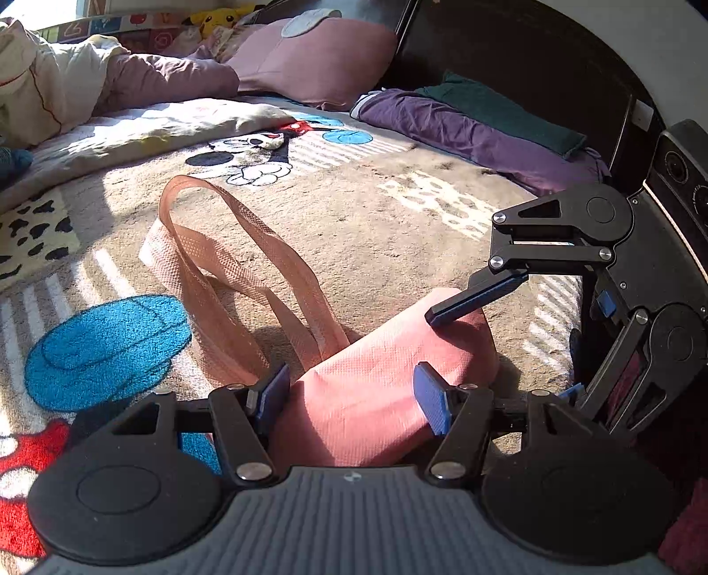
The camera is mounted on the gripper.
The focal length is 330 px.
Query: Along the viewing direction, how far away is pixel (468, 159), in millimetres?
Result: About 599mm.
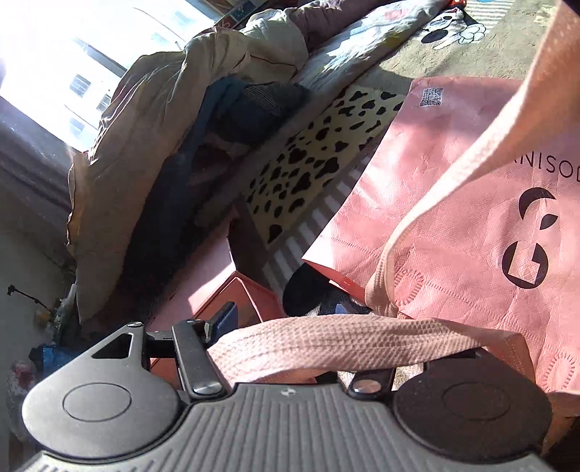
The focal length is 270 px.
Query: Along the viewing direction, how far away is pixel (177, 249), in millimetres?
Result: About 578mm.
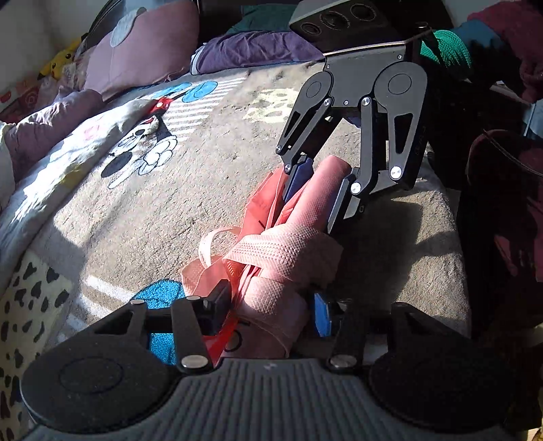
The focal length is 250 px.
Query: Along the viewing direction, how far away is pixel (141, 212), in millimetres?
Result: About 266mm.
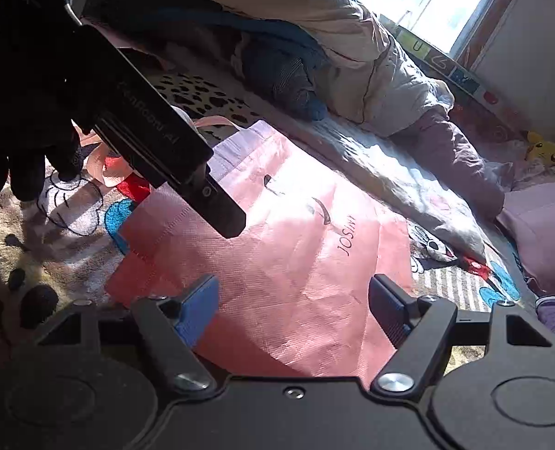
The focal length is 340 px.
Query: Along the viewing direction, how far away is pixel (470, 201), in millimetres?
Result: About 906mm.
